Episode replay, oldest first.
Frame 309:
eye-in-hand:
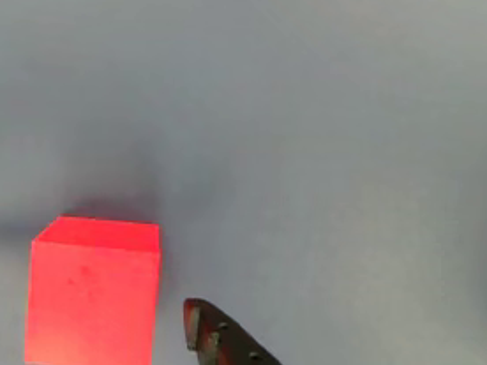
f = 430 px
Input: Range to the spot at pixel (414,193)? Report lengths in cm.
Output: around 19.2 cm
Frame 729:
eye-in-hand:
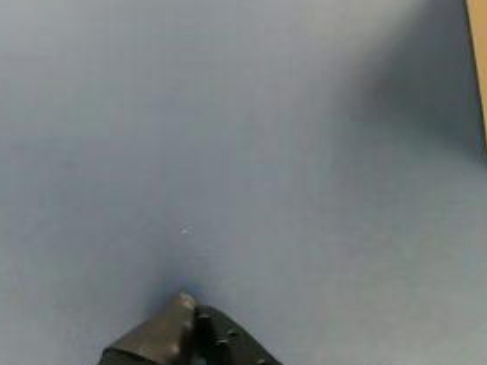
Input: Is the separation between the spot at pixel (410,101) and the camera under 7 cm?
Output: no
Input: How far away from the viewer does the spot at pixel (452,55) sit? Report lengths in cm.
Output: around 15.6 cm
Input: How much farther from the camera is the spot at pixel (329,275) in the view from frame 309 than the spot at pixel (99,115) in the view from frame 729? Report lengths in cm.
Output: 5.7 cm
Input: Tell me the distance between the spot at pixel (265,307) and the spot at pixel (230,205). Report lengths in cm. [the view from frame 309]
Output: around 4.2 cm
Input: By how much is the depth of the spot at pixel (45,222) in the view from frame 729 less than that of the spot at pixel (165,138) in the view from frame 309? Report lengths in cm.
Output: 4.1 cm
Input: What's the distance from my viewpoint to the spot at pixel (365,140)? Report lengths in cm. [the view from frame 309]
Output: around 18.5 cm
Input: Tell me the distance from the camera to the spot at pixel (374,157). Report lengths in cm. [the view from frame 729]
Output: around 14.6 cm
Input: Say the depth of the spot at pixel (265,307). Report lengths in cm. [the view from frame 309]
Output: around 18.1 cm
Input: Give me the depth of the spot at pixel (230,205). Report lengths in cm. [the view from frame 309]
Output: around 17.3 cm
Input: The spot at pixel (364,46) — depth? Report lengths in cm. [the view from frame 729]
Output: around 15.1 cm
